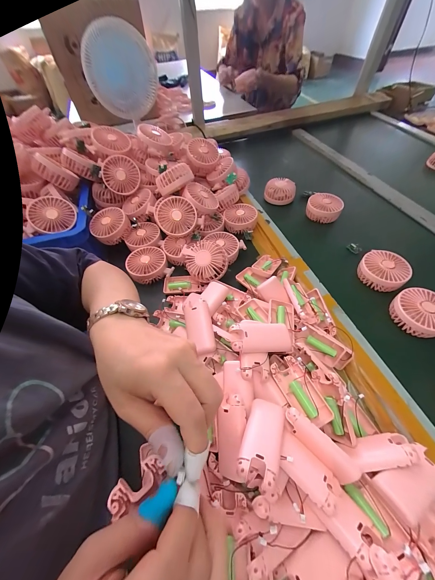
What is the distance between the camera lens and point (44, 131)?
1.840 ft

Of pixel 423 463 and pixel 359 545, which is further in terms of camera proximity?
pixel 423 463

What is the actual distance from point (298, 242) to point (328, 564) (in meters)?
0.585

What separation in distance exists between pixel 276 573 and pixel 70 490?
0.237 m

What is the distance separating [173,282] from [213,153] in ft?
1.261

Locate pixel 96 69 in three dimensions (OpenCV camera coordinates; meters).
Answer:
(-0.363, -0.662, 0.657)

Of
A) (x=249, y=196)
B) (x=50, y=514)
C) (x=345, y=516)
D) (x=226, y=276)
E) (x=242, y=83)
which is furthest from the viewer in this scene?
(x=242, y=83)

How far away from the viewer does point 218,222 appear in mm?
553

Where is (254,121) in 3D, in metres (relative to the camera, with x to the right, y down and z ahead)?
(0.152, -0.694, 0.901)

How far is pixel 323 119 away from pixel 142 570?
1291 mm

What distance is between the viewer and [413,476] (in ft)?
0.841

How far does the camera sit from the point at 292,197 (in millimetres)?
633

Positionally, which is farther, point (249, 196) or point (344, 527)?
point (249, 196)

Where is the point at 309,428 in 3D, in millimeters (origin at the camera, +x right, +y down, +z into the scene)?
(116, 175, 276)

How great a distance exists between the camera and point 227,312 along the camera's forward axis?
0.413m

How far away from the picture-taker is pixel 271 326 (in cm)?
34.5

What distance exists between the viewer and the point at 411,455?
0.840 feet

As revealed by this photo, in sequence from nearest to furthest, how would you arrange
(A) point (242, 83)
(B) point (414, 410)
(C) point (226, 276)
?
(B) point (414, 410), (C) point (226, 276), (A) point (242, 83)

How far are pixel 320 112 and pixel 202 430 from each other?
49.30 inches

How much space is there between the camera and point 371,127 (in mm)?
936

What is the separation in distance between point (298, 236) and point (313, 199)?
0.101 m

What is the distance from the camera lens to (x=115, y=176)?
0.546 meters
